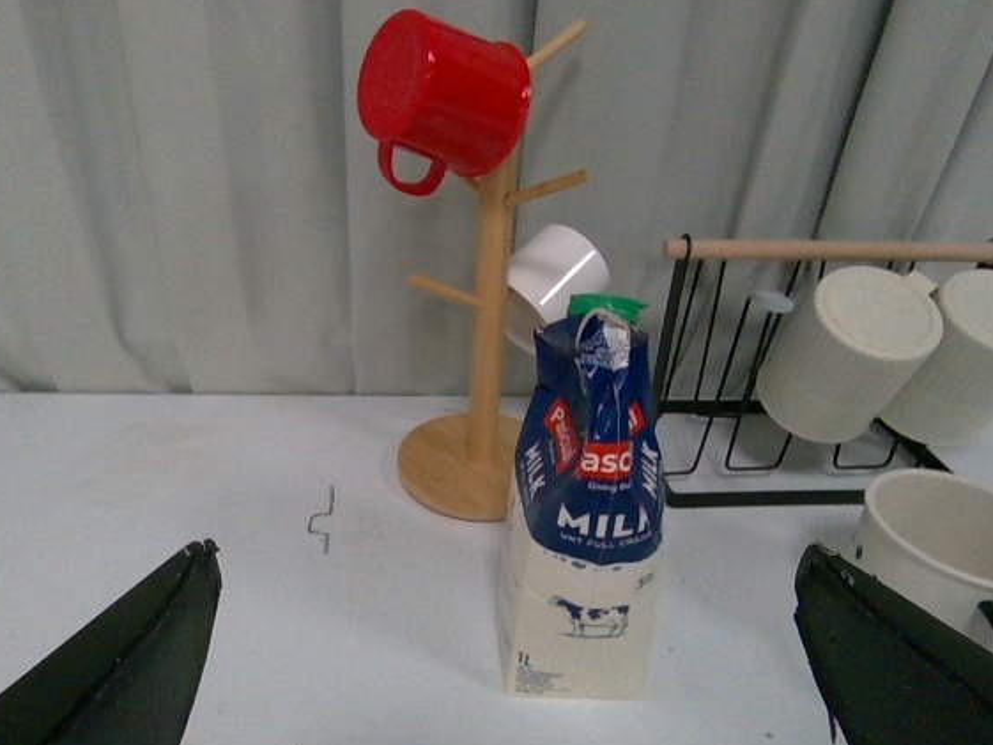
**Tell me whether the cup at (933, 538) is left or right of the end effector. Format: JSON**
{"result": "right"}

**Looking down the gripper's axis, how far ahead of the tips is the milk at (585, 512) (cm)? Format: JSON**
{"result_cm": 15.4}

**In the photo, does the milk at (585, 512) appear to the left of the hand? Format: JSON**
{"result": false}

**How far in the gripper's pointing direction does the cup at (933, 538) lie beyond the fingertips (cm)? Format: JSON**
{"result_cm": 24.1}

